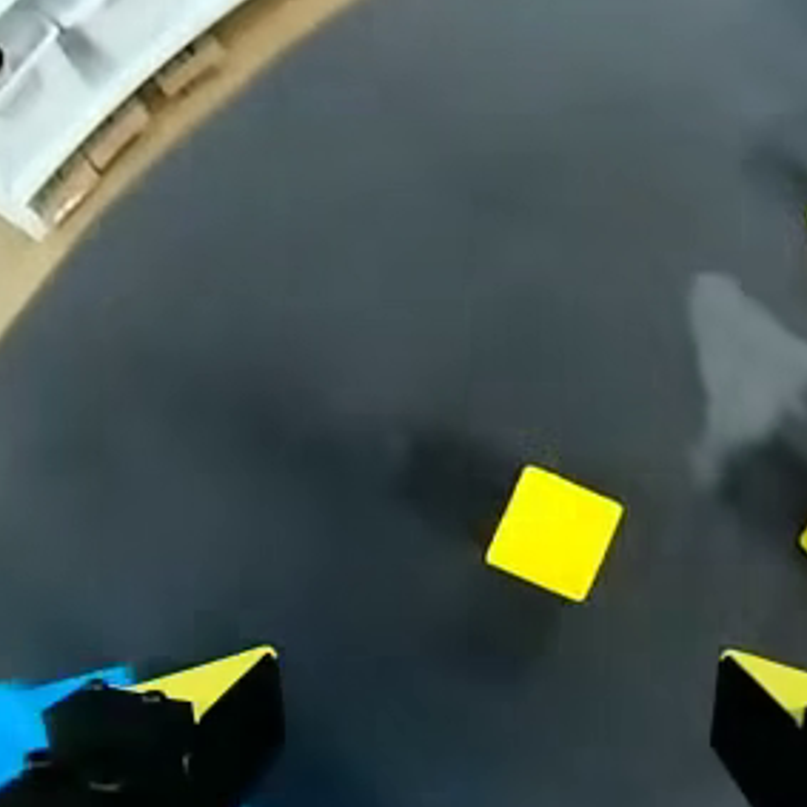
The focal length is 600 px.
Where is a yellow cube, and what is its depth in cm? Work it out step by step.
Location: (554, 534)
Endpoints: (532, 584), (576, 484)
Apparent span = √((576 - 532)² + (584 - 484)²) = 109 px
Physical span ≈ 3.0 cm
Distance from the camera = focal length · physical span / apparent span = 600 · 3.0 / 109 = 16.5 cm
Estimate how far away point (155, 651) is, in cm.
19.0
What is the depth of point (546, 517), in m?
0.17
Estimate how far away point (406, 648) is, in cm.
18.9
